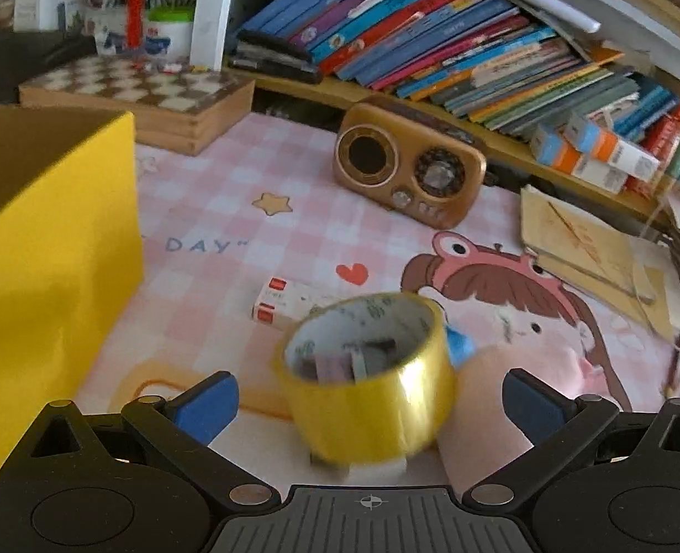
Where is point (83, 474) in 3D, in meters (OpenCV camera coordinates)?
(-0.049, 0.037, 0.060)

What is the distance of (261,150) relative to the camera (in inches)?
16.58

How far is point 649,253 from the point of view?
442 mm

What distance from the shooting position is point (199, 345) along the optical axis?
236 millimetres

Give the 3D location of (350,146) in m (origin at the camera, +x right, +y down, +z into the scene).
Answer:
(0.008, -0.119, 0.365)

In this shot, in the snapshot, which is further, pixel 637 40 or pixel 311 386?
pixel 637 40

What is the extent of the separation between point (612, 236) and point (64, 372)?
1.895 feet

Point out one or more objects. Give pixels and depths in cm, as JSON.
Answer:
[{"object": "brown retro radio", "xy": [411, 175], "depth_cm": 35.6}, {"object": "gold tape roll", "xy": [369, 393], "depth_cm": 15.3}, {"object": "wooden chessboard box", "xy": [146, 97], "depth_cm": 36.8}, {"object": "small red-and-white box", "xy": [289, 307], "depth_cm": 25.4}, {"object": "open yellow box", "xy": [35, 274], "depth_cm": 14.1}]

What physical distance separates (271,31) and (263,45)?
0.115 feet

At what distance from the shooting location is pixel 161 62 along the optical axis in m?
0.46

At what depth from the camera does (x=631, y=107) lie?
0.45 m

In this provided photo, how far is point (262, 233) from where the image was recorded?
1.057 feet

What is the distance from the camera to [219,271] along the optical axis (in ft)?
0.93

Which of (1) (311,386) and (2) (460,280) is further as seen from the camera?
(2) (460,280)

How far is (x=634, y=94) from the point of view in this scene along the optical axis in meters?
0.44

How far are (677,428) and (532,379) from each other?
0.184ft

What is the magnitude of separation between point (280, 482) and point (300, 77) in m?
0.48
